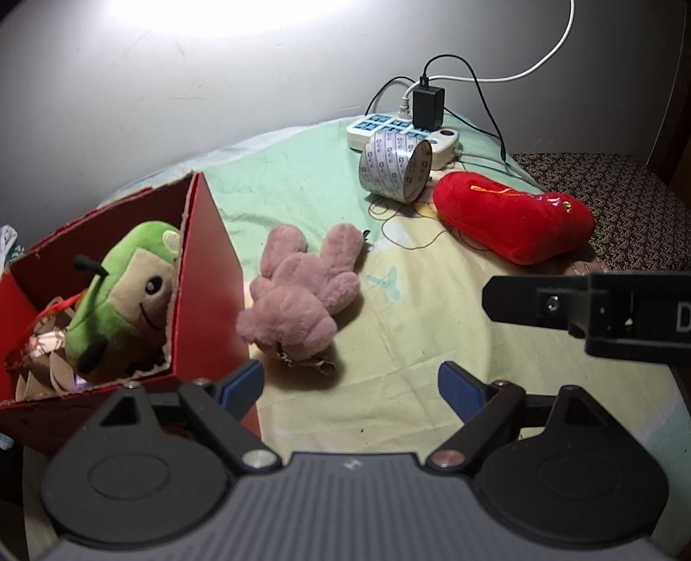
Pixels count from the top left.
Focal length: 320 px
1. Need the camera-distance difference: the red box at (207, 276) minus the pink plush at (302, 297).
-3.2 centimeters.
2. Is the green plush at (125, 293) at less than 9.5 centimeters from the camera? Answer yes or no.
No.
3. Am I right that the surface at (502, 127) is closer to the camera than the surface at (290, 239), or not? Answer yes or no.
No.
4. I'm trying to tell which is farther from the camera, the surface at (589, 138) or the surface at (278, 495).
The surface at (589, 138).
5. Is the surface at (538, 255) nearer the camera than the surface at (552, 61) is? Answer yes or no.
Yes.
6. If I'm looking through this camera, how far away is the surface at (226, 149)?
50.7 centimeters.
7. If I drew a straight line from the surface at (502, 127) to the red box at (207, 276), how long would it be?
69.7 centimeters.
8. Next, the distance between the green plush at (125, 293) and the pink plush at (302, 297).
12.9 centimeters.
